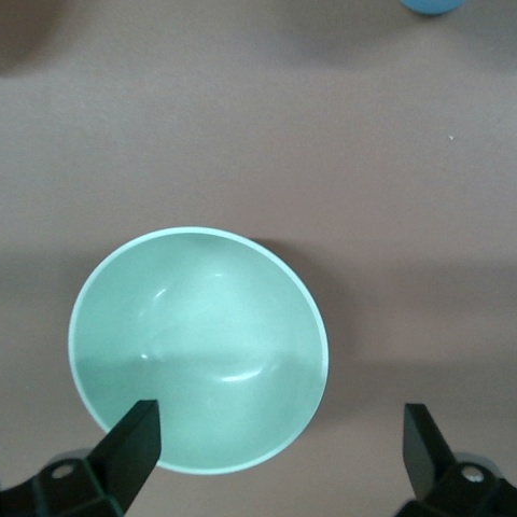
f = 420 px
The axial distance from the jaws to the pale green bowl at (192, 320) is 0.10 metres.
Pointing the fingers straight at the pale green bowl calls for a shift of 0.06 metres left and 0.01 metres up.
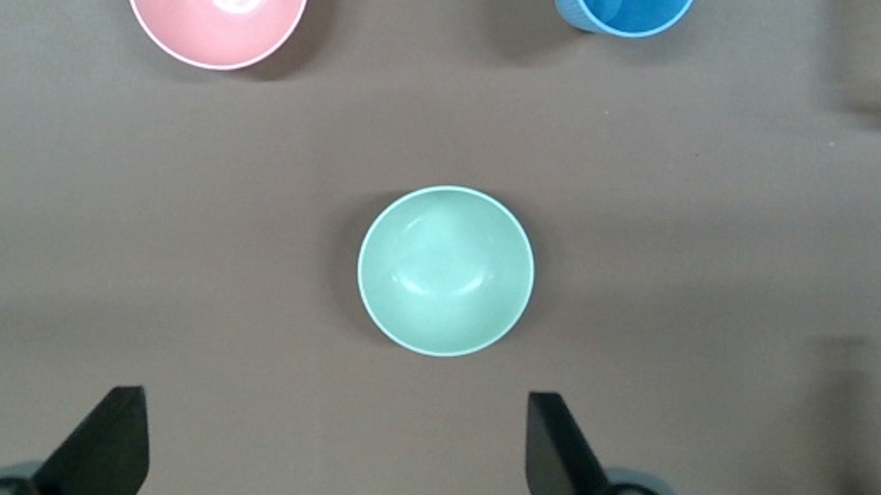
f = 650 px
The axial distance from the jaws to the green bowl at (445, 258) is 0.38 metres.
